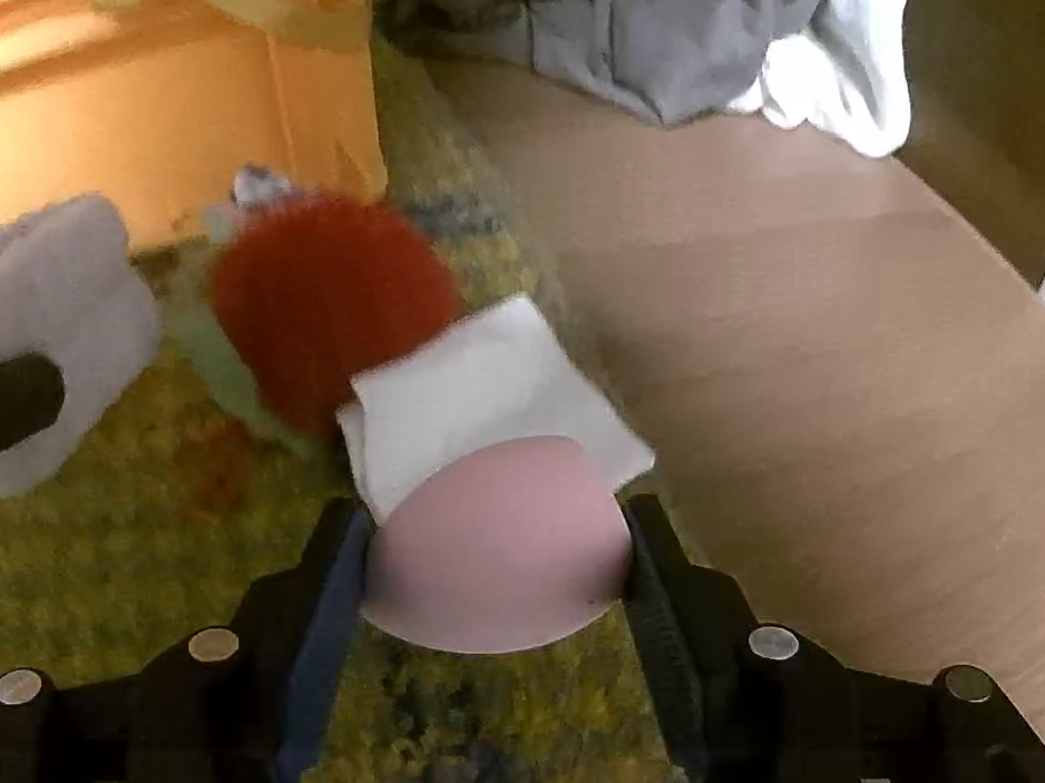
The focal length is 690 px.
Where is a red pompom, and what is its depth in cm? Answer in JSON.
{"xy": [326, 285], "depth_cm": 19.0}
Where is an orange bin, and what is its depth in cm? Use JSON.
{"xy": [142, 55], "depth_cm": 23.3}
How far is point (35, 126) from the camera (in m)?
0.236
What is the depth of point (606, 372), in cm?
24.5
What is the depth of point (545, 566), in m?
0.101
